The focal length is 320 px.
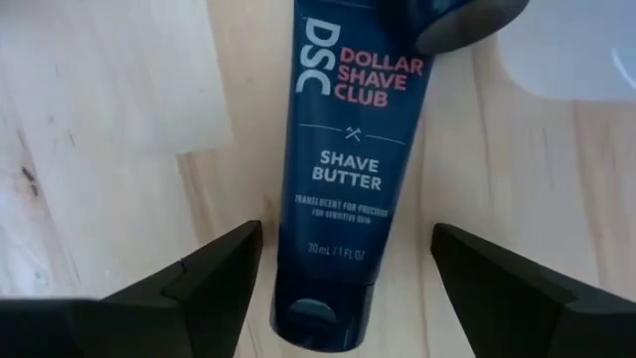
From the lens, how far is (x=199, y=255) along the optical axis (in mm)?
77

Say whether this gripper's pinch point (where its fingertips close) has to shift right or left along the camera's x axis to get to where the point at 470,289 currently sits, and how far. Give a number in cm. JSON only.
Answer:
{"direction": "right", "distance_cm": 2.9}

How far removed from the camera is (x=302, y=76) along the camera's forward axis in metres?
0.078

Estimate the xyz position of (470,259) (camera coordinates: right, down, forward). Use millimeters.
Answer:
(39, 21, 84)

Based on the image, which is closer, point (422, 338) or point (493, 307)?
point (493, 307)

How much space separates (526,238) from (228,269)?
0.088 metres

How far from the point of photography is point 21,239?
104mm

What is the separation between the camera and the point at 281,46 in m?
0.092

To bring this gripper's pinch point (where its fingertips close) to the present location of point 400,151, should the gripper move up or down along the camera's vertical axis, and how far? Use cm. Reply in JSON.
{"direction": "up", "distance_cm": 2.6}

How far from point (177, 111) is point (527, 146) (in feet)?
0.341

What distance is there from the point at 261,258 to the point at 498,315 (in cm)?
6.7

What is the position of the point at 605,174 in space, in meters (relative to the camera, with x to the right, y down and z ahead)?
(0.084, -0.002, 0.094)

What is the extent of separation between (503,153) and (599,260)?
0.150ft

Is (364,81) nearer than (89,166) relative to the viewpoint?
Yes

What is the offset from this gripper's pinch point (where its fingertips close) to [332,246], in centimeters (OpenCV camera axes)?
(-0.7, -0.2, -2.8)

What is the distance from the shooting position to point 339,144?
0.078 m

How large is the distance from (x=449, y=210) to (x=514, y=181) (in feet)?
0.068

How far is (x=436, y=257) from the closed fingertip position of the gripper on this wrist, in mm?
28

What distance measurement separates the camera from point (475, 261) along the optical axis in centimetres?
8.2

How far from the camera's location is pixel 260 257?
102 mm

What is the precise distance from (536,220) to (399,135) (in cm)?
5.4

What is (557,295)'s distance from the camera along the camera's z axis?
0.060 m

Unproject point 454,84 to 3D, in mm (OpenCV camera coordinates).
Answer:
(39, -28, 92)

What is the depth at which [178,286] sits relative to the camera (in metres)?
0.062

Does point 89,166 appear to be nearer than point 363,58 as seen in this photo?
No
